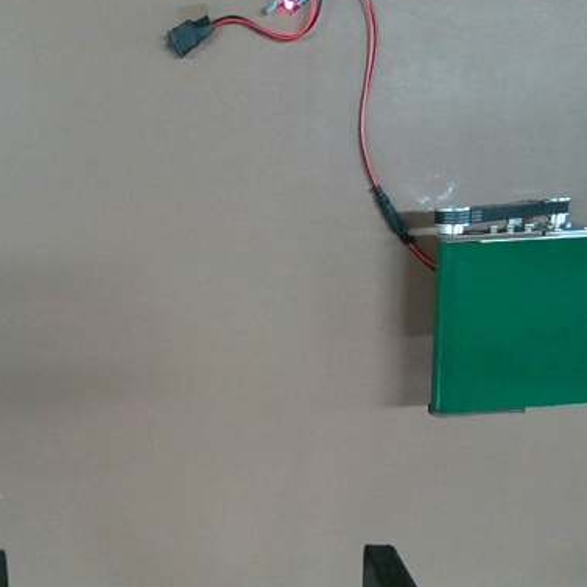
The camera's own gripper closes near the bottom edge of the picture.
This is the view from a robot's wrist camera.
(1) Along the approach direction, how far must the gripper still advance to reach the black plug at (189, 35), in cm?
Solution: 34.5 cm
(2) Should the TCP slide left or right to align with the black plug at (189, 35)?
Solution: left
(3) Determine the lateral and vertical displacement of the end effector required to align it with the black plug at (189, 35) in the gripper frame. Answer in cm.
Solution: left 2.1 cm, up 27.4 cm
